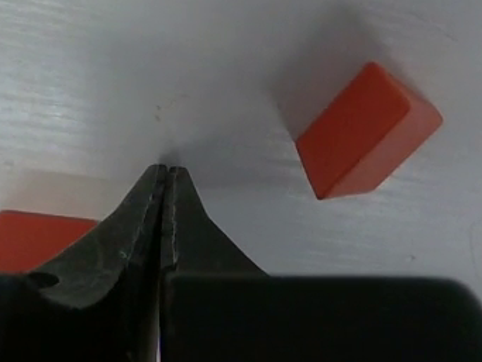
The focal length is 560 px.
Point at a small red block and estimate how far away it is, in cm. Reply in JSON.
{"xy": [371, 127], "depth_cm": 12.4}
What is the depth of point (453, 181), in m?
0.16
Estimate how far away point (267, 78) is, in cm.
14.1
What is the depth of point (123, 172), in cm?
15.2
